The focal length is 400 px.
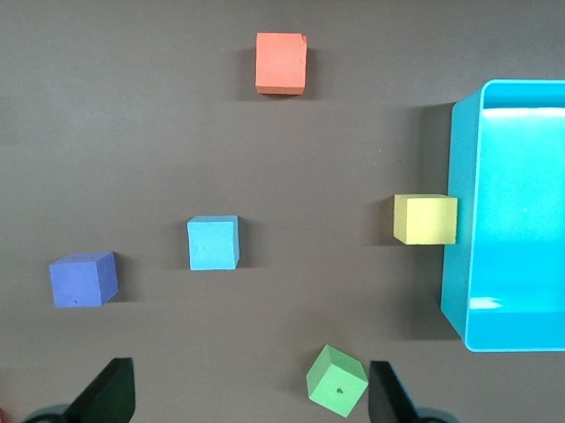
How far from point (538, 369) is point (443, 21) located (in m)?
0.525

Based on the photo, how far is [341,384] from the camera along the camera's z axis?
530 mm

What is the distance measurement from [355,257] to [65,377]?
1.553ft

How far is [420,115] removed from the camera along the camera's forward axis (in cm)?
54.5

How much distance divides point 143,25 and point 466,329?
56.7 centimetres

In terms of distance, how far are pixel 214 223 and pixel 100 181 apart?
0.184 metres

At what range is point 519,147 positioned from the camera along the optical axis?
54.9cm

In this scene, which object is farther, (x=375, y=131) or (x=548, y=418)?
(x=548, y=418)

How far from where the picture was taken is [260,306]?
0.580m

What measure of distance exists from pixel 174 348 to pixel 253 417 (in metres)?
0.164

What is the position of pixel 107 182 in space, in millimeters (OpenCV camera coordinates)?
(-243, -41, 556)

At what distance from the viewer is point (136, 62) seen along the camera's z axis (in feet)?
1.756

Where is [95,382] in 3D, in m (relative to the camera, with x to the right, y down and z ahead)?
(-0.061, 0.056, 0.127)

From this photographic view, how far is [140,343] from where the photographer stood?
1.926 feet

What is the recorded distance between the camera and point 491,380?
1.953ft

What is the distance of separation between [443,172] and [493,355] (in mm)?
288

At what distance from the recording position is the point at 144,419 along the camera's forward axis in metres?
0.603

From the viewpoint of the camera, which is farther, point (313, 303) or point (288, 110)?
point (313, 303)

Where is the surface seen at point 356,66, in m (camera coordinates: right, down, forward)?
(0.099, -0.193, 0.537)

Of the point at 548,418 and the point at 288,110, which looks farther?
the point at 548,418

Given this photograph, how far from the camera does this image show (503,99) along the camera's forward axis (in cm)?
50.7
